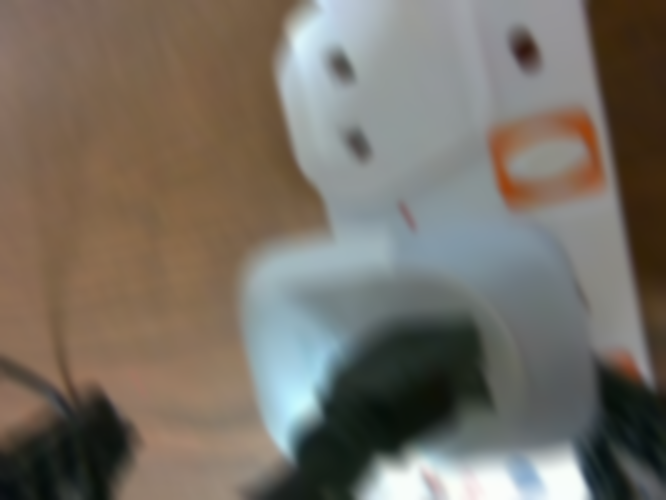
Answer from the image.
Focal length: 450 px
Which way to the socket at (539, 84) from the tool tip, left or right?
right
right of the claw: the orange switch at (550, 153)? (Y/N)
Y
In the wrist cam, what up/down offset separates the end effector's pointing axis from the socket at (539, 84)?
up by 2.5 in
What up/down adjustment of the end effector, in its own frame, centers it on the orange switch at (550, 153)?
up by 2.0 in
